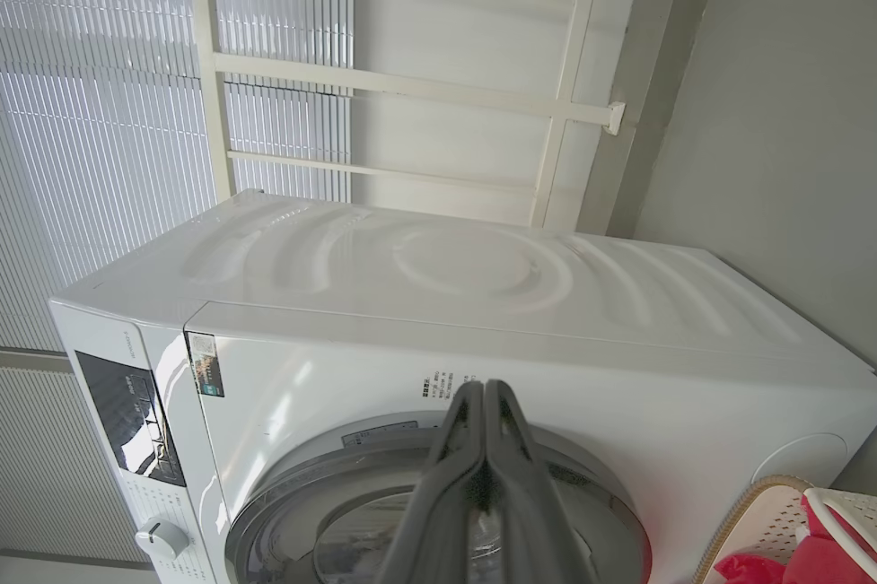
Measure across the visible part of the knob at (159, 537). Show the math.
Physical span ≈ 5.3 cm
Edges: (142, 525), (180, 552)
Apparent span = sqrt((180 - 142)^2 + (552 - 525)^2) = 47 px
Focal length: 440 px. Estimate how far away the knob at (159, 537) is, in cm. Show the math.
Distance = focal length * physical span / apparent span = 440 * 5.3 / 47 = 49.6 cm
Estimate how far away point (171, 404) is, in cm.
41.2
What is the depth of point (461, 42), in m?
1.078
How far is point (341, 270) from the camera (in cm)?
49.0
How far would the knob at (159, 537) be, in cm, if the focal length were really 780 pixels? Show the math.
Distance = focal length * physical span / apparent span = 780 * 5.3 / 47 = 88.0 cm
